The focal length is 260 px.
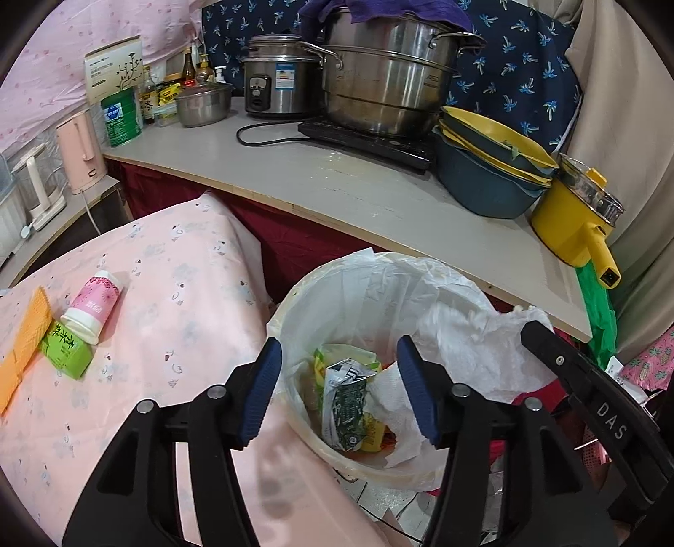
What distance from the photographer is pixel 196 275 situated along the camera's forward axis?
0.912 feet

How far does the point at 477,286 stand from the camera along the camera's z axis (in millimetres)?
292

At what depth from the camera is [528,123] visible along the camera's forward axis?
1.477ft

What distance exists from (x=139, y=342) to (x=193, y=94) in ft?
2.22

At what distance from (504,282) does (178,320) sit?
15.48 inches

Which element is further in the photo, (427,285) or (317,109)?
(317,109)

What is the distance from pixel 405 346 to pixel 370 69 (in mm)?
462

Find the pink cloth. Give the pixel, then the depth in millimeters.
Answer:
[167,294], 256 millimeters

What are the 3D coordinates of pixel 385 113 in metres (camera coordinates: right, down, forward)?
(0.090, -0.303, 0.419)

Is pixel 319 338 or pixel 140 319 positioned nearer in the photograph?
pixel 140 319

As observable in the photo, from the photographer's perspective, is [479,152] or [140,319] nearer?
[140,319]

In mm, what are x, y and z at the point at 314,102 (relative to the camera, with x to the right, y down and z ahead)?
(-66, -481, 613)

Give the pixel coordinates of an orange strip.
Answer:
(25, 340)

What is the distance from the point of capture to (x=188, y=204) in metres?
0.38

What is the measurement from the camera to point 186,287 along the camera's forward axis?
0.27 m

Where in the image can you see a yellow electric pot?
(576, 218)

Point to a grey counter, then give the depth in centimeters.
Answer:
(337, 185), 38.8 centimeters

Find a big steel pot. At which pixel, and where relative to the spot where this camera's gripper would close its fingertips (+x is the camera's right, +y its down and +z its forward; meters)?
(387, 79), offset (0.088, -0.379, 0.229)

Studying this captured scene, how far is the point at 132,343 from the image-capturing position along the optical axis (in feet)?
0.69

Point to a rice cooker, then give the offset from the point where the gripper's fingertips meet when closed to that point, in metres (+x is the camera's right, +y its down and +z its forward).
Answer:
(278, 87), offset (-0.152, -0.514, 0.400)

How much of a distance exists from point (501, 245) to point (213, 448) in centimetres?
41.6

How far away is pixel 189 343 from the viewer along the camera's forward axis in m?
0.22

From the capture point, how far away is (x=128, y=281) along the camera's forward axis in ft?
0.85
